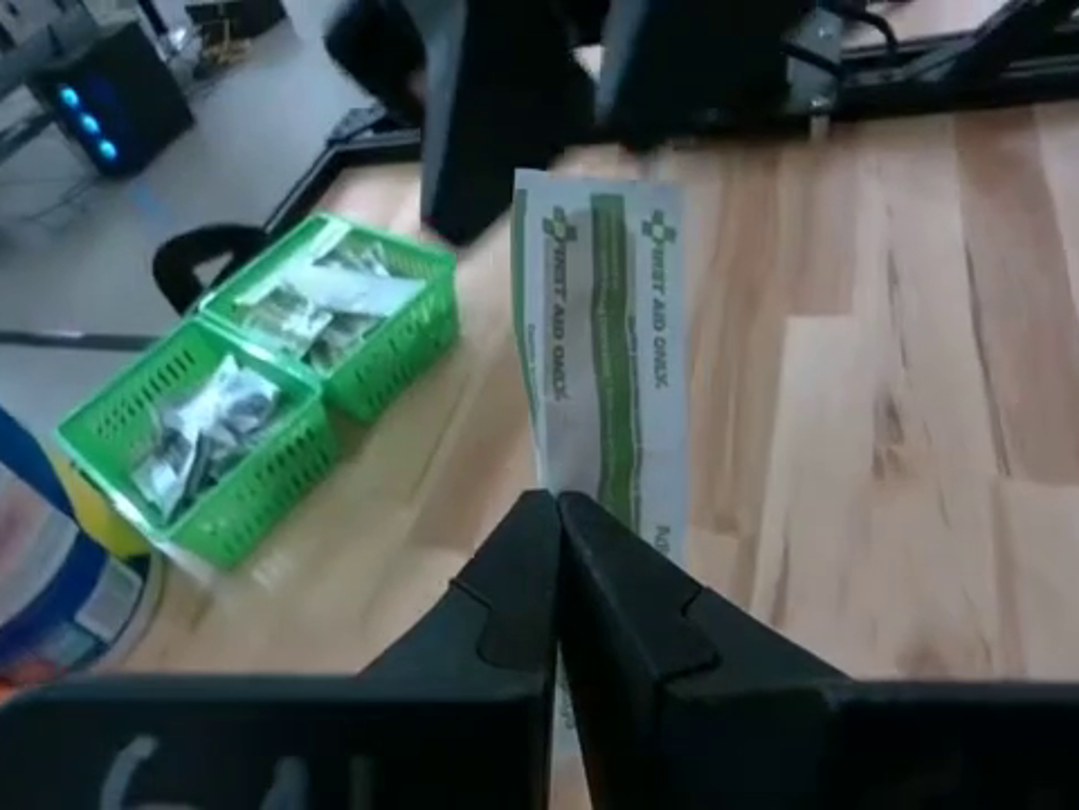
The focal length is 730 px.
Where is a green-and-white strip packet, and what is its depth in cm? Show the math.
Location: (599, 237)
Opposite edges: (525, 368), (685, 366)
Size in pixels = sqrt((685 - 525)^2 + (368 - 366)^2) = 160 px
Real size: about 2.3 cm
Depth = focal length * real size / size in pixels = 730 * 2.3 / 160 = 10.5 cm
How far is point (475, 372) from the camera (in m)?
0.446
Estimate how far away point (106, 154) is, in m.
3.213
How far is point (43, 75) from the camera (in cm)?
298.2
